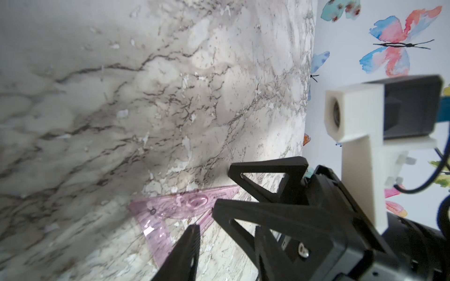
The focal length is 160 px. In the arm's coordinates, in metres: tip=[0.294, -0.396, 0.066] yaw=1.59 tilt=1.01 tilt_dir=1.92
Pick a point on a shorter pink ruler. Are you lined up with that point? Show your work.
Shorter pink ruler: pixel (185, 205)
Spot straight below the gripper: (173, 205)
Offset right in the picture ~ 0.011 m
Offset up in the picture ~ -0.005 m
Picture right, in the arm's axes = (cos(yaw), sin(yaw)) = (cos(1.59), sin(1.59)) = (-0.019, 1.000)
Picture up, in the arm's axes = (-sin(yaw), cos(yaw)) = (-1.000, -0.019)
Move = offset right * picture right + offset up * picture up = 0.011 * (-0.019, 1.000) + (-0.005) * (-1.000, -0.019) = (0.005, 0.011) m
New position = tip + move = (0.294, -0.396) + (0.005, 0.011) = (0.299, -0.385) m
Length of the move = sqrt(0.005**2 + 0.011**2) = 0.012 m
Lined up (within 0.02 m)? 0.012 < 0.02, so yes
